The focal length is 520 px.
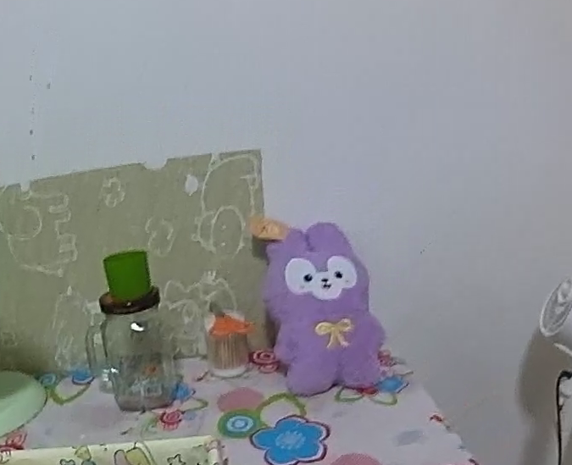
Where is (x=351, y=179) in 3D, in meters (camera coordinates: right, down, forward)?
(0.092, -0.076, 0.730)

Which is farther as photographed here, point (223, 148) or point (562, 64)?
point (562, 64)

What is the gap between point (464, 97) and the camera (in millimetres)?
736

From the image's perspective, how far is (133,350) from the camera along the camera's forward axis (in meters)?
0.572

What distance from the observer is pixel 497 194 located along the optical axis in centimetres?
77.4

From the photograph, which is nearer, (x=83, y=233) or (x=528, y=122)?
(x=83, y=233)

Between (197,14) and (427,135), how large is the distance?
0.356 meters

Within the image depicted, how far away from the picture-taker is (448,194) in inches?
29.93

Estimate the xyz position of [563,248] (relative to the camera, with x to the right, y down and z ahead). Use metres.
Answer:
(0.486, 0.004, 0.818)

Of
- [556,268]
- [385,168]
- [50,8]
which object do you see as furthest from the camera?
[556,268]

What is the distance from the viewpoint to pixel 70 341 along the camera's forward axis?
27.54 inches

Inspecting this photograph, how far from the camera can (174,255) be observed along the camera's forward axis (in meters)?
0.706

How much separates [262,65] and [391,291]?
1.218ft

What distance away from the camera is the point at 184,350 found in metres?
0.733

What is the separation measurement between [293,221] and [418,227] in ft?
0.620

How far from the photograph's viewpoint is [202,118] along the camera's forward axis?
677 mm

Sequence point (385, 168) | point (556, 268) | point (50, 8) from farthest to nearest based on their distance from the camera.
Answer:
1. point (556, 268)
2. point (385, 168)
3. point (50, 8)

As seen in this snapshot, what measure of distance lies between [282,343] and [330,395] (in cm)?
8.7

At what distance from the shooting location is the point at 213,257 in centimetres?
71.6

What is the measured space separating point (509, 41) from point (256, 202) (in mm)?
481

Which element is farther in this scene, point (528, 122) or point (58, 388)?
point (528, 122)

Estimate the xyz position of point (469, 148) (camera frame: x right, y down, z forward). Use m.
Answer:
(0.278, -0.134, 0.752)

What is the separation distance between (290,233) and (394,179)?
0.174 metres
